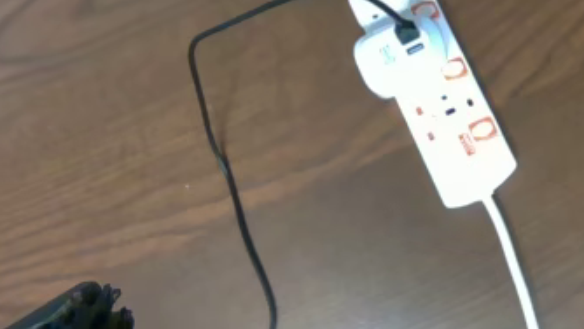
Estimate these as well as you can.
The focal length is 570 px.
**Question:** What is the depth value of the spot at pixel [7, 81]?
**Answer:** The depth is 58.7 cm.

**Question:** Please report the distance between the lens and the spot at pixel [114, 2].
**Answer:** 56.2 cm or so.

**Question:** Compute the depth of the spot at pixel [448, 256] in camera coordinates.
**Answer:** Approximately 45.8 cm.

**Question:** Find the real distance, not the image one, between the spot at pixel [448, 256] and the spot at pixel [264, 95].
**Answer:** Estimated: 21.0 cm.

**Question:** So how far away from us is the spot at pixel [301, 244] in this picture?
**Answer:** I'd say 49.4 cm.

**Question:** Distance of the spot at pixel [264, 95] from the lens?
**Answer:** Around 51.2 cm.

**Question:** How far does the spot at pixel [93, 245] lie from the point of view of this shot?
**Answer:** Roughly 54.9 cm from the viewpoint.

